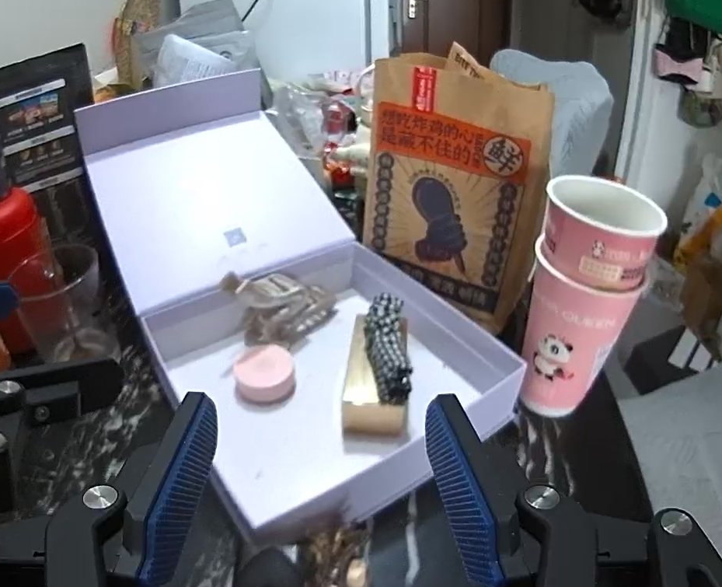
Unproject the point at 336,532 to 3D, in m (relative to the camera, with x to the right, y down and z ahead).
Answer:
(-0.012, 0.136, 0.248)

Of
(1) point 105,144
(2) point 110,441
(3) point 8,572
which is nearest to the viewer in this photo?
(3) point 8,572

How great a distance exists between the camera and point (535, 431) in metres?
0.35

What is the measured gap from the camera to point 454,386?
1.279 feet

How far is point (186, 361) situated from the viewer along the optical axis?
0.41m

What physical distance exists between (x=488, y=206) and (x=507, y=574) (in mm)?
350

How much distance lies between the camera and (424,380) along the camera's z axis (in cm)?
39.6

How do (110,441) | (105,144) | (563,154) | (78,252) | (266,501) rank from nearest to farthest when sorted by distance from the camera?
(266,501) < (110,441) < (78,252) < (105,144) < (563,154)

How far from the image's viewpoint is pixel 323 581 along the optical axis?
0.23 meters

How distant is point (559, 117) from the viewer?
1.946ft

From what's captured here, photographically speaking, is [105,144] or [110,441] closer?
[110,441]

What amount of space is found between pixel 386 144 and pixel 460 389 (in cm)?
21.9

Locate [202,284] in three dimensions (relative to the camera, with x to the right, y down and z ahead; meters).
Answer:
(-0.138, -0.008, 0.402)

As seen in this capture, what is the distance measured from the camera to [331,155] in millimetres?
647

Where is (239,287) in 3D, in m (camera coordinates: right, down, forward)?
(-0.094, -0.005, 0.365)

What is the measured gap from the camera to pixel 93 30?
0.74 metres

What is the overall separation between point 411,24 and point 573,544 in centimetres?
402.1

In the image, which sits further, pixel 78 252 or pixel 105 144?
pixel 105 144

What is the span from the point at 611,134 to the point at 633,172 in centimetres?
22.7

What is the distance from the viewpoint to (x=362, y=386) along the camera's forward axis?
34.0cm

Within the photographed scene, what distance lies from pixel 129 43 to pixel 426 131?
0.57 meters

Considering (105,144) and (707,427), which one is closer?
(105,144)

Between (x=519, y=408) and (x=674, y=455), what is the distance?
45.9 cm
